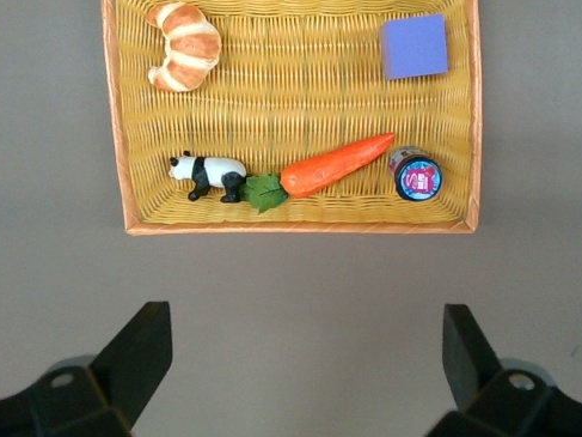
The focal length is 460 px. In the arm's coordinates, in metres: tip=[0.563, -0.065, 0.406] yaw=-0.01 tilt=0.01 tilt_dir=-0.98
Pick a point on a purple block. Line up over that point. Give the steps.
Purple block: at (412, 42)
Going straight down, the gripper lands at: (326, 180)
Error right in the picture ≈ 0.094 m
Error up in the picture ≈ 0.149 m
Picture right, in the arm's axes = (cos(yaw), sin(yaw)) = (cos(-0.01), sin(-0.01)) = (1.000, -0.010)
Picture up, in the arm's axes = (-sin(yaw), cos(yaw)) = (0.010, 1.000)
Move = error right · picture right + error up · picture up = 0.094 · (1.000, -0.010) + 0.149 · (0.010, 1.000) = (0.095, 0.148) m
Goal = tip + move = (0.563, -0.065) + (0.095, 0.148) = (0.658, 0.083) m
Length of the move = √(0.095² + 0.148²) = 0.176 m
Already lined up (within 0.02 m)? 0.176 ≥ 0.02, so no
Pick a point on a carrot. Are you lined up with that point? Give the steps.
Carrot: at (304, 177)
Going straight down, the gripper lands at: (326, 180)
Error right in the picture ≈ -0.025 m
Error up in the picture ≈ 0.004 m
Picture right, in the arm's axes = (cos(yaw), sin(yaw)) = (cos(-0.01), sin(-0.01)) = (1.000, -0.010)
Picture up, in the arm's axes = (-sin(yaw), cos(yaw)) = (0.010, 1.000)
Move = error right · picture right + error up · picture up = -0.025 · (1.000, -0.010) + 0.004 · (0.010, 1.000) = (-0.025, 0.004) m
Goal = tip + move = (0.563, -0.065) + (-0.025, 0.004) = (0.538, -0.061) m
Length of the move = √((-0.025)² + 0.004²) = 0.025 m
Lined up (within 0.02 m)? 0.025 ≥ 0.02, so no
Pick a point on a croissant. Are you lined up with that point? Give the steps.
Croissant: at (193, 40)
Going straight down, the gripper lands at: (326, 180)
Error right in the picture ≈ -0.141 m
Error up in the picture ≈ 0.158 m
Picture right, in the arm's axes = (cos(yaw), sin(yaw)) = (cos(-0.01), sin(-0.01)) = (1.000, -0.010)
Picture up, in the arm's axes = (-sin(yaw), cos(yaw)) = (0.010, 1.000)
Move = error right · picture right + error up · picture up = -0.141 · (1.000, -0.010) + 0.158 · (0.010, 1.000) = (-0.139, 0.159) m
Goal = tip + move = (0.563, -0.065) + (-0.139, 0.159) = (0.424, 0.094) m
Length of the move = √((-0.139)² + 0.159²) = 0.211 m
Lined up (within 0.02 m)? 0.211 ≥ 0.02, so no
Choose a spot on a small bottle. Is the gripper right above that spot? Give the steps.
Small bottle: at (416, 171)
Going straight down, the gripper lands at: (326, 180)
Error right in the picture ≈ 0.094 m
Error up in the picture ≈ 0.015 m
Picture right, in the arm's axes = (cos(yaw), sin(yaw)) = (cos(-0.01), sin(-0.01)) = (1.000, -0.010)
Picture up, in the arm's axes = (-sin(yaw), cos(yaw)) = (0.010, 1.000)
Move = error right · picture right + error up · picture up = 0.094 · (1.000, -0.010) + 0.015 · (0.010, 1.000) = (0.094, 0.014) m
Goal = tip + move = (0.563, -0.065) + (0.094, 0.014) = (0.657, -0.051) m
Length of the move = √(0.094² + 0.014²) = 0.095 m
Lined up (within 0.02 m)? 0.095 ≥ 0.02, so no
